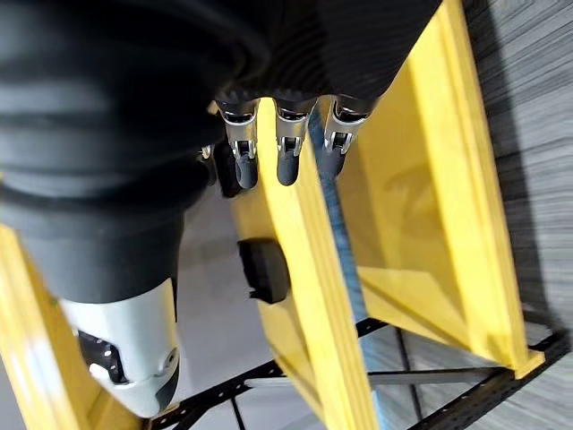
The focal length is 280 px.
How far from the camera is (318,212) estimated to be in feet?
1.191

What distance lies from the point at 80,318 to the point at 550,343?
0.817 meters

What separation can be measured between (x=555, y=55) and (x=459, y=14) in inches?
7.30

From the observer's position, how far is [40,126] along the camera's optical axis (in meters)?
0.045

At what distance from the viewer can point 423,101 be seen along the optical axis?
51.4cm

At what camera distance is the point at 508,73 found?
1.744 feet

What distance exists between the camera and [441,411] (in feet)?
1.664

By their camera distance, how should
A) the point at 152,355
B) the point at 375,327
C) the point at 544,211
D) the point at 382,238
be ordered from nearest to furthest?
the point at 152,355 < the point at 544,211 < the point at 382,238 < the point at 375,327

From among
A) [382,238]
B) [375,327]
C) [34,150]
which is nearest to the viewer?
[34,150]

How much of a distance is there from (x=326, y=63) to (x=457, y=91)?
0.504m

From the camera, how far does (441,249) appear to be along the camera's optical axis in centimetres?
58.2

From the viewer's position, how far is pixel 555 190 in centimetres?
52.3

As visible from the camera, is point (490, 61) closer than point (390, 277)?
Yes

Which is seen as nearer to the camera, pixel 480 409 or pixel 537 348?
pixel 480 409

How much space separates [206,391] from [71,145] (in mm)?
895

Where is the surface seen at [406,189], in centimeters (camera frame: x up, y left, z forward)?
(8.6, -29.6, 62.1)

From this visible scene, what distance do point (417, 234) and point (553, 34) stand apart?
410mm

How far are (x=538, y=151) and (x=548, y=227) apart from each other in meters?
0.154

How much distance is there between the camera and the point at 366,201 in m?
0.767

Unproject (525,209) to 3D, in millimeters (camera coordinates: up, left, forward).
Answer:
(40, -529, 580)

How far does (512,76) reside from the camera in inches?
20.75

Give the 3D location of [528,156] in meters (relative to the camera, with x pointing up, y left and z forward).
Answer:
(0.142, -0.505, 0.546)

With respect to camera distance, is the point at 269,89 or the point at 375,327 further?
the point at 375,327
